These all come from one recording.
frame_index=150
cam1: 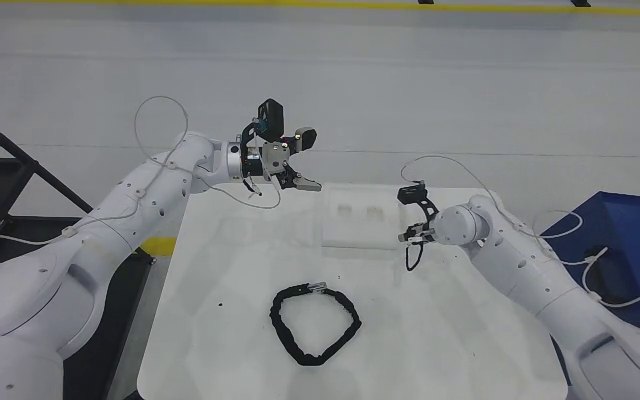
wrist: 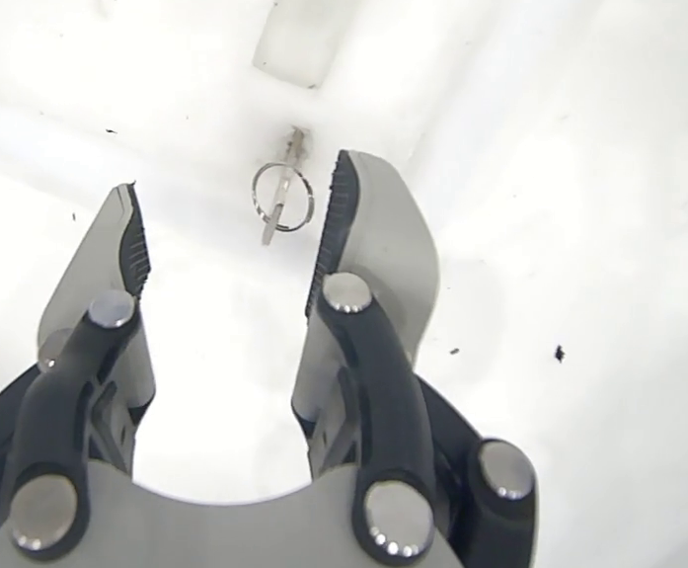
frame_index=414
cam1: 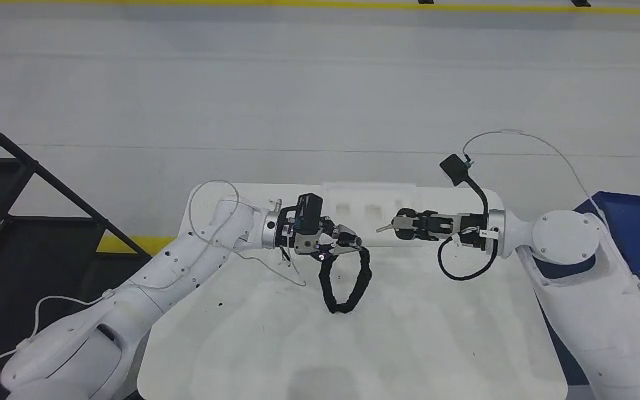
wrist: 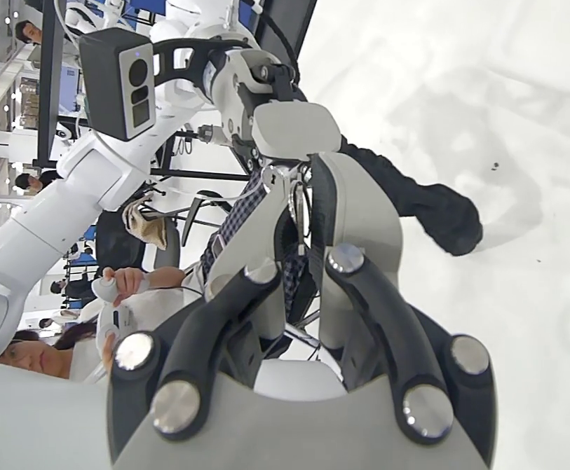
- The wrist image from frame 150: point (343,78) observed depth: 137 millimetres
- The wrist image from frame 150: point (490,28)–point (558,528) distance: 264 millimetres
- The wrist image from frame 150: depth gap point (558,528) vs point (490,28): 160 millimetres
